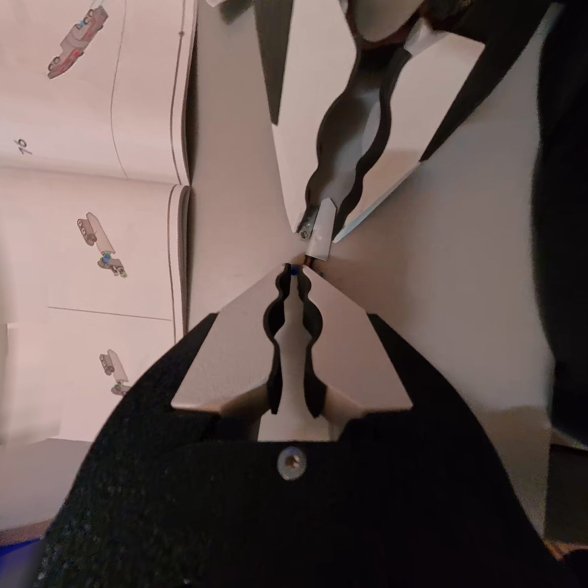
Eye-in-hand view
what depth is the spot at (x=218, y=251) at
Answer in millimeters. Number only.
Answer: 171
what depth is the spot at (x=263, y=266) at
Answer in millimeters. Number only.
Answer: 172
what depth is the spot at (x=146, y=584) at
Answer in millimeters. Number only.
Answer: 36
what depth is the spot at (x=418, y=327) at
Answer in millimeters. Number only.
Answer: 178
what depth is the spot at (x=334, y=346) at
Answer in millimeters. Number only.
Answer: 83
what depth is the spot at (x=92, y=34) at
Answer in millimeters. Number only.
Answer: 146
